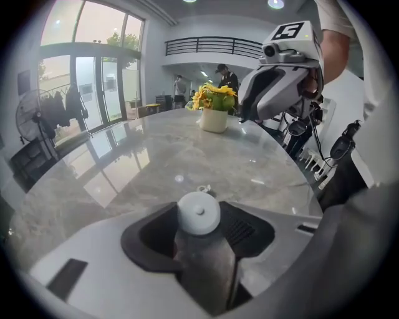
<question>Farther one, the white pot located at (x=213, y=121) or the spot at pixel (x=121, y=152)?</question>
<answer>As for the white pot located at (x=213, y=121) and the spot at pixel (x=121, y=152), the farther away is the white pot located at (x=213, y=121).</answer>
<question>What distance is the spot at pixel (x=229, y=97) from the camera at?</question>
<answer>The distance between the lens and the spot at pixel (x=229, y=97) is 10.9 in.</answer>
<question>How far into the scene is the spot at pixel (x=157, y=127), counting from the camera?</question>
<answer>The spot at pixel (x=157, y=127) sits 12.7 in from the camera.</answer>
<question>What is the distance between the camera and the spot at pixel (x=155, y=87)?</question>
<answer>The spot at pixel (x=155, y=87) sits 144.2 in from the camera.</answer>
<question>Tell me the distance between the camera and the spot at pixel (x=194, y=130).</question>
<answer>The estimated depth of the spot at pixel (x=194, y=130) from the camera is 13.1 in.</answer>
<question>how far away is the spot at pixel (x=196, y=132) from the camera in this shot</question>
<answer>The depth at the spot at pixel (x=196, y=132) is 12.4 in.</answer>
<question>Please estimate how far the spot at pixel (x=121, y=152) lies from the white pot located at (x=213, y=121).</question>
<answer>The distance of the spot at pixel (x=121, y=152) from the white pot located at (x=213, y=121) is about 11.5 in.</answer>
